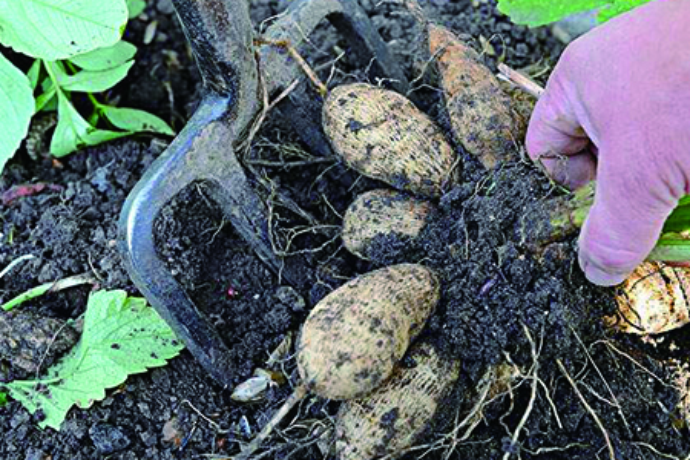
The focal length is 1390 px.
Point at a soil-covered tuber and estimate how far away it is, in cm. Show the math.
Position in the image: (474, 100)
Edges: (431, 23), (505, 158)
Span in the image = √((505 − 431)² + (158 − 23)²) = 154 px
Physical span ≈ 9.0 cm
Depth = focal length × physical span ÷ span in the image = 1390 × 9.0 ÷ 154 = 81.2 cm
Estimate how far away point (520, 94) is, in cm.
83.9
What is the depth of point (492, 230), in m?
0.766
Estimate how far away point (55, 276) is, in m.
0.846
